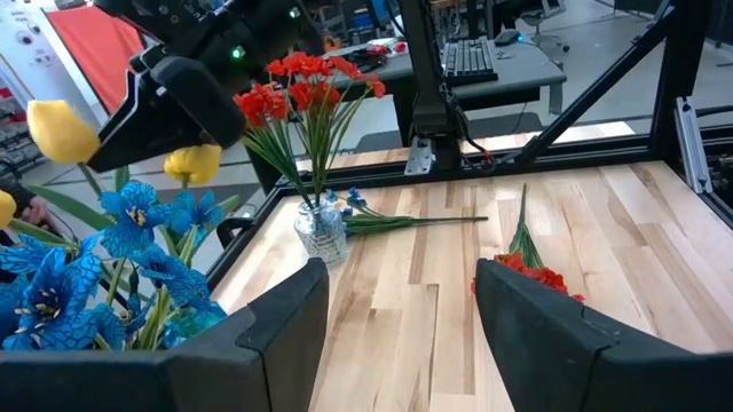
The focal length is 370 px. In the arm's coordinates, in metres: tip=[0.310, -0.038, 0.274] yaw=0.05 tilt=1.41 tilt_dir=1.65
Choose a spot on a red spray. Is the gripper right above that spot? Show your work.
Red spray: at (300, 85)
Where the gripper would land: below the picture
Offset right in the picture ~ -0.105 m
Offset up in the picture ~ 0.417 m
Picture right, in the arm's axes = (cos(yaw), sin(yaw)) = (cos(0.05), sin(0.05)) = (0.999, 0.050)
Picture up, in the arm's axes = (-sin(yaw), cos(yaw)) = (-0.050, 0.999)
Move = offset right * picture right + offset up * picture up = -0.105 * (0.999, 0.050) + 0.417 * (-0.050, 0.999) = (-0.126, 0.411) m
New position = tip + move = (0.310, -0.038) + (-0.126, 0.411) = (0.184, 0.373) m
Distance to move = sqrt((-0.126)**2 + 0.411**2) = 0.430 m
Lined up (within 0.02 m)? 0.430 >= 0.02, so no
